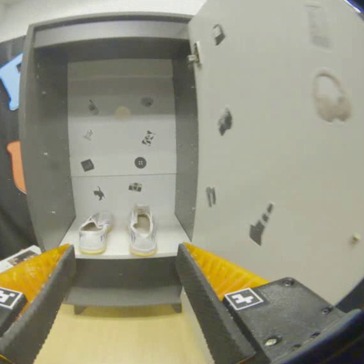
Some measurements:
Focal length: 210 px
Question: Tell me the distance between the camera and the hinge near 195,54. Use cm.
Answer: 37 cm

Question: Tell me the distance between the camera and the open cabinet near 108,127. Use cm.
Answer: 59 cm

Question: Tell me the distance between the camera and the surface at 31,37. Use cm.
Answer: 25 cm

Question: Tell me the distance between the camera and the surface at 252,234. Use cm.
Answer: 28 cm

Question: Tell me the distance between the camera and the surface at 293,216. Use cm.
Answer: 20 cm

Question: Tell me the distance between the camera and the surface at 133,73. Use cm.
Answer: 57 cm

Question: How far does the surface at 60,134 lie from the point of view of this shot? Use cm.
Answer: 50 cm

